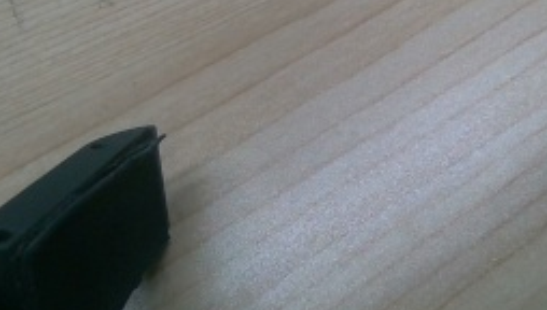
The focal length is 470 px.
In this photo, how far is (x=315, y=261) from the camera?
0.096m

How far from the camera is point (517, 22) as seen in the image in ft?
0.358

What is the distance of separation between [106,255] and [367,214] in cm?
5.0

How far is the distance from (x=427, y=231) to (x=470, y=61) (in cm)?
4.4

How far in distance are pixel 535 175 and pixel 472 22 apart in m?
0.042

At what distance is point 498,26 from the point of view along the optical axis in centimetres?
10.9

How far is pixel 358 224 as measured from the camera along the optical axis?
97 mm

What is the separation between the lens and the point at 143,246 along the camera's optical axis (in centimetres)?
8.2

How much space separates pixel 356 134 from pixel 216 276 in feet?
0.137

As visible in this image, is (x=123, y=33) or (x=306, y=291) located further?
(x=123, y=33)

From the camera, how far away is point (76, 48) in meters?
0.124

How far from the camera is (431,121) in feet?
0.338

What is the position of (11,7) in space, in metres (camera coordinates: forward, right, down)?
(0.132, -0.069, -0.039)

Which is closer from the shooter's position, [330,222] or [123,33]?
[330,222]

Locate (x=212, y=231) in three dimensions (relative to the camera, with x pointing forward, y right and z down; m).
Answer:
(0.101, -0.012, 0.016)

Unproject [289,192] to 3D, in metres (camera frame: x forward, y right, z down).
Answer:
(0.102, 0.004, 0.008)

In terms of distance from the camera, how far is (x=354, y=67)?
11.1cm

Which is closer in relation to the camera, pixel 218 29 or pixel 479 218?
pixel 479 218

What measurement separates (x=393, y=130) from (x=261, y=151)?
30mm

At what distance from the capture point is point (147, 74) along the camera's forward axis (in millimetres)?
118
